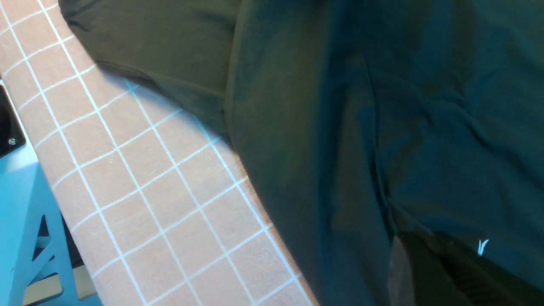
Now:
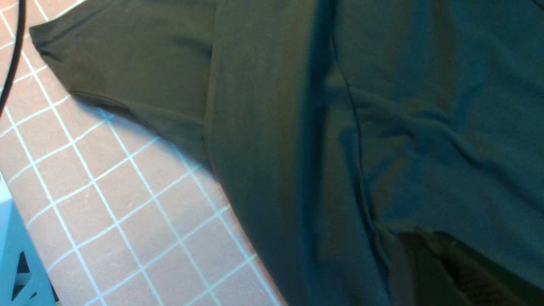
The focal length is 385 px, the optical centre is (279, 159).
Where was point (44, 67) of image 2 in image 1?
[71, 36]
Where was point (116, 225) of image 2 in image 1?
[139, 190]
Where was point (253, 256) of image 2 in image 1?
[269, 225]
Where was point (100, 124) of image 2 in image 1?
[125, 94]
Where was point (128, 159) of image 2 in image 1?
[151, 128]
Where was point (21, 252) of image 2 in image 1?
[43, 215]
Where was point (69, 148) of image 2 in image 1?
[94, 116]
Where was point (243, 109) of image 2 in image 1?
[264, 85]
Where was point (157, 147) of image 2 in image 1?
[180, 118]
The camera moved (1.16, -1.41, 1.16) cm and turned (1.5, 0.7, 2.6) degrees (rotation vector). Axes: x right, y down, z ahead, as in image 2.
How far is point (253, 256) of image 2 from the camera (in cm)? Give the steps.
Same point in image 1: (269, 225)
Lens distortion: small
Without the rotation = (269, 225) rotated by (-1.5, -0.7, -2.6) degrees = (267, 236)
Shift in y = 236 - 256 = -20 px
Pixels from centre = 236 - 159 = 77 px
Depth = (focal length · move down - pixels from centre · move ahead) / shift = (385 · (-1.41) - 77 · 1.16) / (-20) = (-542.85 - 89.32) / (-20) = -632.17 / (-20) = 31.6 cm
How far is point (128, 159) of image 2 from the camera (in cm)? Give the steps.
Same point in image 1: (151, 128)
Lens distortion: small
Without the rotation = (151, 128) rotated by (-1.5, -0.7, -2.6) degrees = (145, 144)
Shift in x = 145 - 128 = 17 px
Pixels from centre = 145 - 279 = -134 px
Depth = (focal length · move right - pixels from centre · move ahead) / shift = (385 · 1.16 - (-134) · 1.16) / 17 = (446.6 - (-155.44)) / 17 = 602.04 / 17 = 35.4 cm
